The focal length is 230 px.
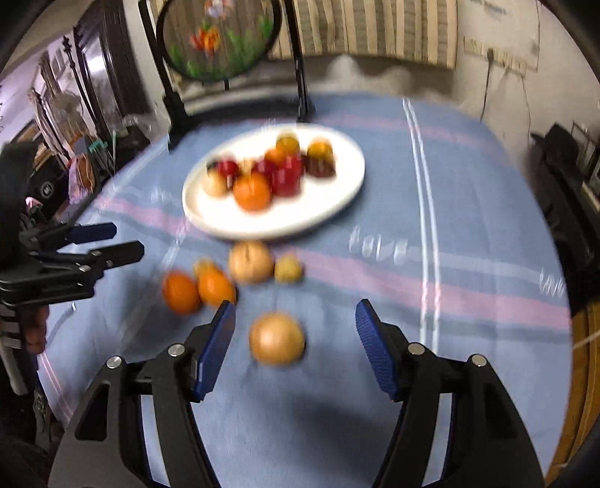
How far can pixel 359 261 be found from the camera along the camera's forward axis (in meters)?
0.226

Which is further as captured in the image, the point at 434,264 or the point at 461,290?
the point at 434,264

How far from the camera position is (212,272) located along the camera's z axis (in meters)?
0.217

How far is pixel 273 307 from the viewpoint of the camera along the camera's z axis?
21.2 cm

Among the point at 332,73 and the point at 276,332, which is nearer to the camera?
the point at 276,332

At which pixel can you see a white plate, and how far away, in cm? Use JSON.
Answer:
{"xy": [338, 188], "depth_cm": 28.6}

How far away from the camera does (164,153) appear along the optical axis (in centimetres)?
47.8

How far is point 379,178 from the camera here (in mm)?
293

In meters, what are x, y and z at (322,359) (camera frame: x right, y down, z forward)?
(0.021, 0.095, 0.176)

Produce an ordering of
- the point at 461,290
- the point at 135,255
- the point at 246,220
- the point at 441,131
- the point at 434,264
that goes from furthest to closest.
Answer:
the point at 441,131, the point at 246,220, the point at 434,264, the point at 461,290, the point at 135,255

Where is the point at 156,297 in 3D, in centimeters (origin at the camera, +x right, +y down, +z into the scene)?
(-17.0, 6.3, 23.7)

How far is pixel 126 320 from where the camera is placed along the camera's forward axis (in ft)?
0.714

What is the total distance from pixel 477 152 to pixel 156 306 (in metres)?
0.551

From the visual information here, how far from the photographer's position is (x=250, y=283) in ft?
0.706

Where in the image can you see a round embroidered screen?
(219, 38)

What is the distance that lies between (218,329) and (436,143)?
41.8 cm

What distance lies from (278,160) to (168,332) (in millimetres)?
265

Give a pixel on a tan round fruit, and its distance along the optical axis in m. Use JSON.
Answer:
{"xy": [276, 340], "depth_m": 0.166}

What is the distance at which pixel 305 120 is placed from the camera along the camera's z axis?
0.414 metres

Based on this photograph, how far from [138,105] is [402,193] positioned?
1727mm
